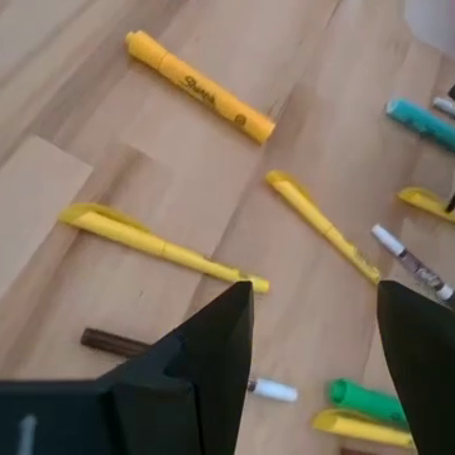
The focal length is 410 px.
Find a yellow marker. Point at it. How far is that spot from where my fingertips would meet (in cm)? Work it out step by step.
Where the fingertips would meet: at (319, 302), depth ≈ 11.0 cm
Yellow marker: at (147, 51), depth ≈ 28.6 cm
Forward = object depth - fingertip depth = 28.6 - 11.0 = 17.6 cm
Right of the fingertips ≈ -10.4 cm
Down from the fingertips ≈ -14.6 cm
Distance = √(forward² + right² + down²) = √(17.6² + (-10.4)² + (-14.6)²) = 25.1 cm
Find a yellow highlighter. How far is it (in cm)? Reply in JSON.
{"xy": [282, 182], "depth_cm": 30.7}
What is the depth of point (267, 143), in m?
0.324
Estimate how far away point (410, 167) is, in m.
0.388
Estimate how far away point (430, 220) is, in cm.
37.9
